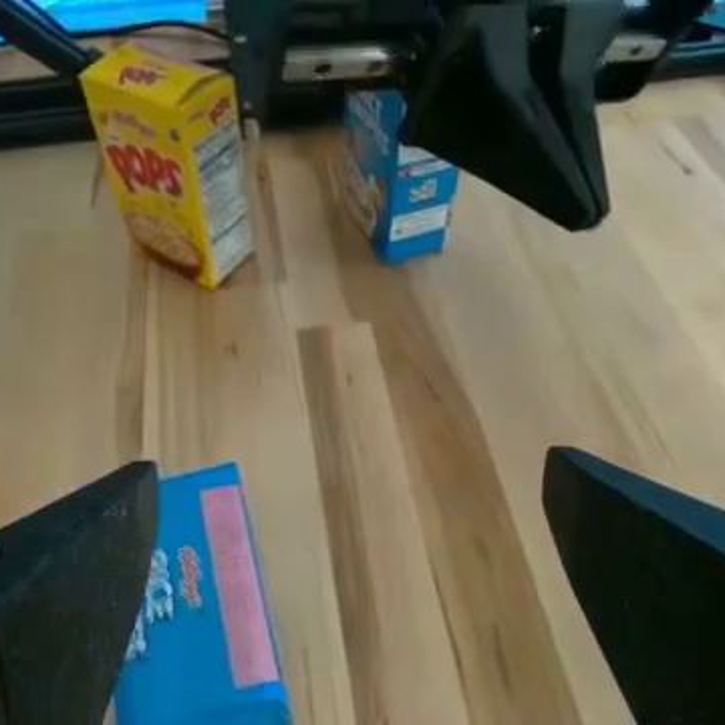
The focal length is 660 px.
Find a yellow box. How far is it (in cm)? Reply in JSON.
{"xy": [162, 99], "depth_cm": 31.9}
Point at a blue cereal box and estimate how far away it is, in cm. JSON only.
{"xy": [202, 671], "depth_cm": 15.7}
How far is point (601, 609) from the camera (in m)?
0.089
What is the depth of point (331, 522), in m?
0.312
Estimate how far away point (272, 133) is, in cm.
51.2
